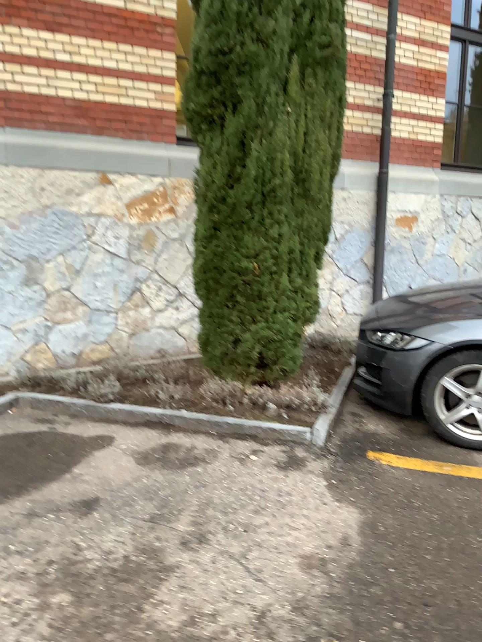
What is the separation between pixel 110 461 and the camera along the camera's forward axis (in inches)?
119

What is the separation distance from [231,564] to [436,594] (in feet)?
2.59

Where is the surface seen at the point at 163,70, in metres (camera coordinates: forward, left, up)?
(4.74, 0.68, 2.16)

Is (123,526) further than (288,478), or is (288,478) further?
(288,478)

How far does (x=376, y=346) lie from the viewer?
3537 mm

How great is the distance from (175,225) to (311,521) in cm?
321

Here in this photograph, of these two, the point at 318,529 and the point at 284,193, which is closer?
the point at 318,529

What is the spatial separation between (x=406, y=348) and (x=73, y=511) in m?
2.15

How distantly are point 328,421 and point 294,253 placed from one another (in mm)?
1115

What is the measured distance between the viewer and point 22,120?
14.0 ft

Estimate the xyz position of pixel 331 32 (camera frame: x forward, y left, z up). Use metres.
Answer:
(3.37, -0.57, 1.77)

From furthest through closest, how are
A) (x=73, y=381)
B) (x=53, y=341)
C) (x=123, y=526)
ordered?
1. (x=53, y=341)
2. (x=73, y=381)
3. (x=123, y=526)

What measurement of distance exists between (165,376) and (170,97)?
8.35 feet

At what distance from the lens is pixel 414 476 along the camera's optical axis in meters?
2.88

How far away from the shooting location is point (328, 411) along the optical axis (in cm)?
340

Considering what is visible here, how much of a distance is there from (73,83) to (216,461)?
329cm

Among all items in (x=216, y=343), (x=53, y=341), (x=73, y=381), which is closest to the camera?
(x=216, y=343)

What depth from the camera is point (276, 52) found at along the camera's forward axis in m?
3.32

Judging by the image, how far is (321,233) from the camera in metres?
3.75

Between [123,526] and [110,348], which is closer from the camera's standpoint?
[123,526]

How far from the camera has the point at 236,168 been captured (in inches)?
135

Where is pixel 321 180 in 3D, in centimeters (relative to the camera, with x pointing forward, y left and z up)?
(362, -55, 90)

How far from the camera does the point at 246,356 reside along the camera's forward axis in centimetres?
369
